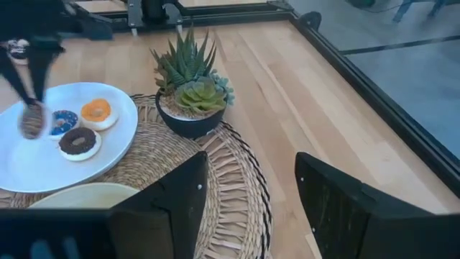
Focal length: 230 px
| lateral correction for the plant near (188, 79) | left |
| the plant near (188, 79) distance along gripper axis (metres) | 0.23 |
